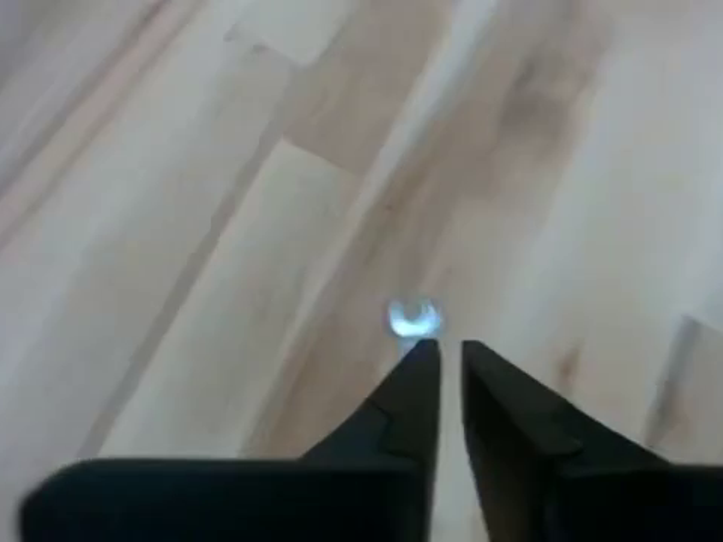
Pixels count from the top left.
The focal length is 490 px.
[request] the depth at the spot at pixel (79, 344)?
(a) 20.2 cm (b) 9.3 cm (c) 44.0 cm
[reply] a
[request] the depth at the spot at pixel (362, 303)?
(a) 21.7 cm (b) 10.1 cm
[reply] a
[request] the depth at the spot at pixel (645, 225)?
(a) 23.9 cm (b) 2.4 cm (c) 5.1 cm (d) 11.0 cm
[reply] a
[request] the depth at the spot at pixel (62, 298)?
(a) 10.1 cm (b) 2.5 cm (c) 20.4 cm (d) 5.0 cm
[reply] c
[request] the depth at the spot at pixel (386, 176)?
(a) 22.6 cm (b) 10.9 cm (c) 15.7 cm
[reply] a
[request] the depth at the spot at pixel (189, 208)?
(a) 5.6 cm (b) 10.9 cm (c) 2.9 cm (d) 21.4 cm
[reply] d
